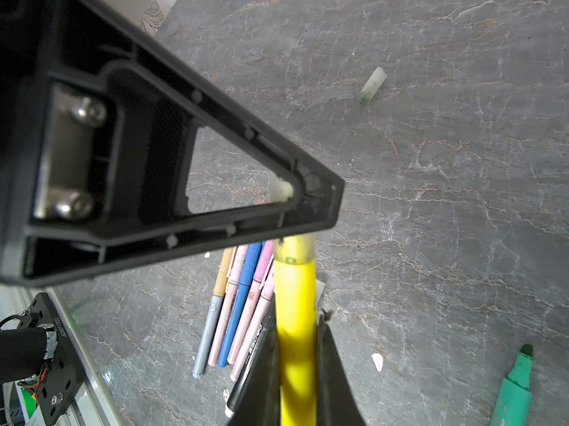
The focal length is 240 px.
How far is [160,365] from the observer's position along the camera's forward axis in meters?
0.30

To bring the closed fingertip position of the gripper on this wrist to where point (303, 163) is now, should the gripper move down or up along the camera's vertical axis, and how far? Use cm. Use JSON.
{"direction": "up", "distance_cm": 6.1}

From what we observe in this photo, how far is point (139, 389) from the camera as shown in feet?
1.00

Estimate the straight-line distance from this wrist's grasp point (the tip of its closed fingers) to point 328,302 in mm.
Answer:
146

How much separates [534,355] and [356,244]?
142 millimetres

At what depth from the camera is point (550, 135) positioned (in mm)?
187

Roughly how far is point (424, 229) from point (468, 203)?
1.65 inches

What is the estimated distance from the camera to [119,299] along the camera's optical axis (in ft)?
1.20

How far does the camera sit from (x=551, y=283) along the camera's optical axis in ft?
0.55

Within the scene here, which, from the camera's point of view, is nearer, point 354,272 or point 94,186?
point 94,186

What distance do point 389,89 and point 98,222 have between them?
29.2 centimetres

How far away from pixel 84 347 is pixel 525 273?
0.53 metres

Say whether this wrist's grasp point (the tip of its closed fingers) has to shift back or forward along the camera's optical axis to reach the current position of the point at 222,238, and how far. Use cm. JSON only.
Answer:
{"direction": "back", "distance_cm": 2.4}

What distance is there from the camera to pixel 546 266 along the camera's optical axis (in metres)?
0.17

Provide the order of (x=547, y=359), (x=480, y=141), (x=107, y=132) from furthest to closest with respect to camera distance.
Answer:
(x=480, y=141), (x=547, y=359), (x=107, y=132)

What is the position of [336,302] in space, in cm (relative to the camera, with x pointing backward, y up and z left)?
(-22.9, -8.0, -5.1)

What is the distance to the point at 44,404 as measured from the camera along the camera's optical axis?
0.35m

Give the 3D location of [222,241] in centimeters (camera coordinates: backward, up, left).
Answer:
(-7.2, -0.8, 1.8)

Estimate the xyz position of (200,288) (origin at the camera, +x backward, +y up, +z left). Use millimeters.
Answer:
(-306, -87, 102)

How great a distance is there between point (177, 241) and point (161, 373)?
305mm

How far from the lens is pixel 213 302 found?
0.28 m

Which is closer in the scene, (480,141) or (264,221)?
(264,221)

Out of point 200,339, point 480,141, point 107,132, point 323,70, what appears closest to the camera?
point 107,132

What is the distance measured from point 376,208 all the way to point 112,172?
219 mm

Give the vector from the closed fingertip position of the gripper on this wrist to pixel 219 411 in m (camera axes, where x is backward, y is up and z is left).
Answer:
(0.035, 0.002, 0.020)

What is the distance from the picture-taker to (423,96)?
9.62 inches

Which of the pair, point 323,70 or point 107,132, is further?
point 323,70
